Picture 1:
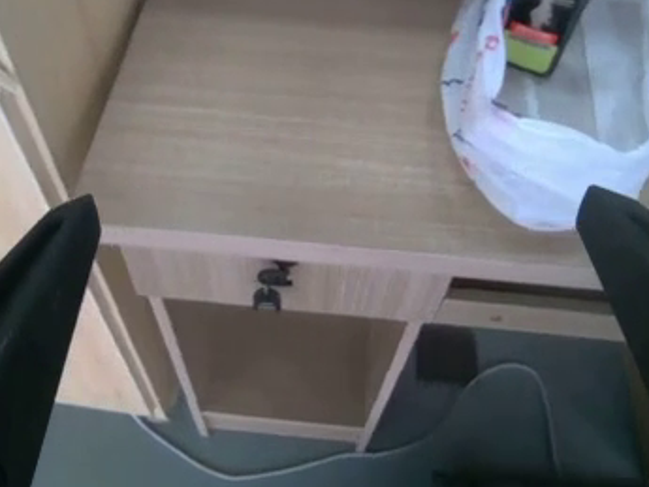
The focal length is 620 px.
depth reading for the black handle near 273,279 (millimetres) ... 537
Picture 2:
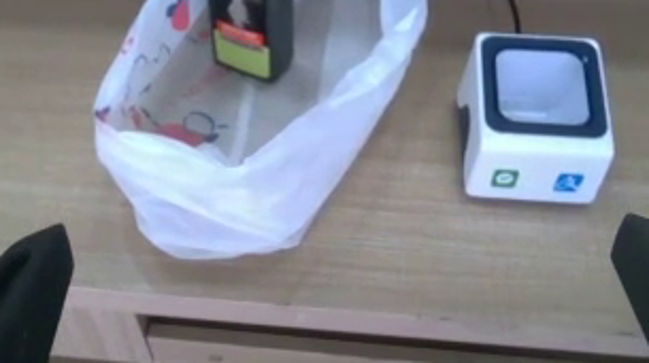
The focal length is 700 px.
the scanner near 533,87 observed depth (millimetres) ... 538
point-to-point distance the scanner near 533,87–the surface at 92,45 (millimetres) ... 375
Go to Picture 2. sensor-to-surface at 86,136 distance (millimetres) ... 567
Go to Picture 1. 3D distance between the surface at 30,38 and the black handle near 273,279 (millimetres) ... 268
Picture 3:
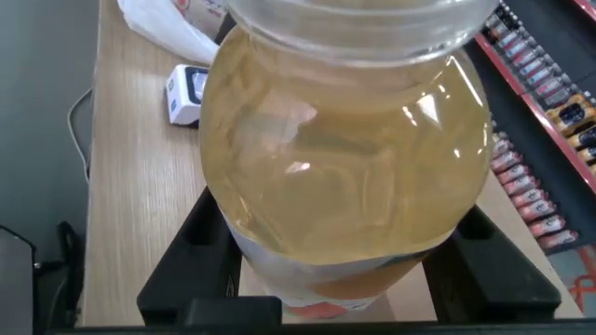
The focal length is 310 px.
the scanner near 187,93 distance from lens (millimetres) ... 486
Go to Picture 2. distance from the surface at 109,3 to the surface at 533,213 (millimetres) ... 428
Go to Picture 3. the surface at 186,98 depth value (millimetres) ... 482
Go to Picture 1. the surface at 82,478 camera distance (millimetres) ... 1060
